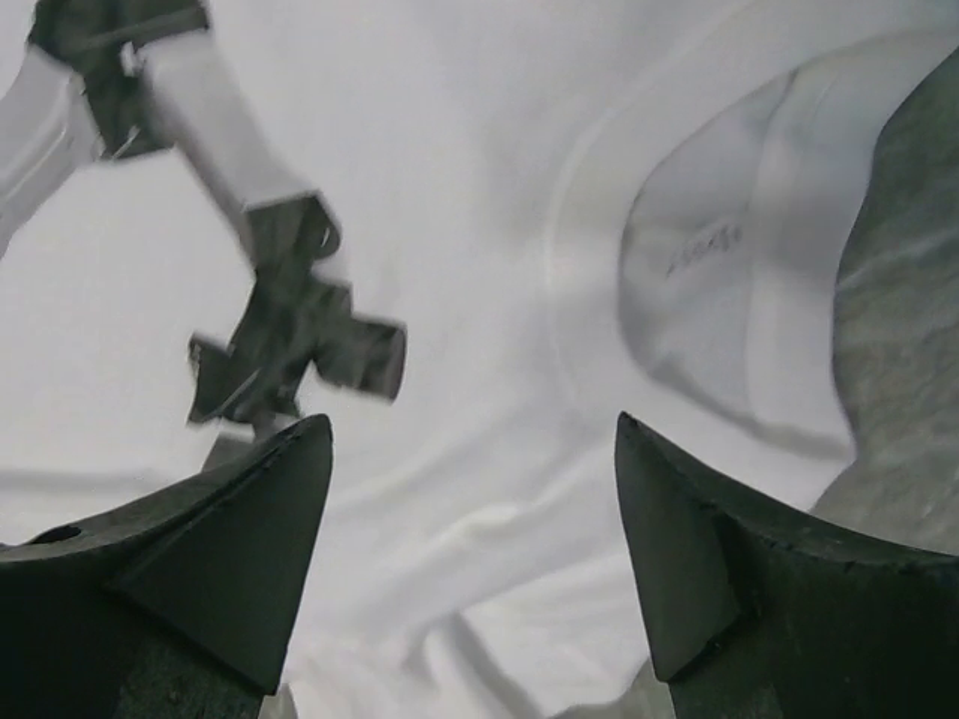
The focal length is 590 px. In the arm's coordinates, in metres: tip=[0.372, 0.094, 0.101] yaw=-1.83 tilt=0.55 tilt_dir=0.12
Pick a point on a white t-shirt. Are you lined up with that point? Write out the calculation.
White t-shirt: at (481, 141)
Where the gripper would land: (530, 325)
Gap right in the picture ≈ -0.019 m
Gap up in the picture ≈ 0.067 m
Picture right, in the arm's axes = (cos(yaw), sin(yaw)) = (cos(-1.83), sin(-1.83)) = (-0.256, -0.967)
Picture up, in the arm's axes = (-sin(yaw), cos(yaw)) = (0.967, -0.256)
Move = gap right * picture right + gap up * picture up = -0.019 * (-0.256, -0.967) + 0.067 * (0.967, -0.256) = (0.070, 0.001) m
Target = tip + move = (0.372, 0.094) + (0.070, 0.001) = (0.442, 0.095) m
Distance to move = sqrt(0.070^2 + 0.001^2) = 0.070 m
Lined up (within 0.02 m)? 0.070 >= 0.02, so no
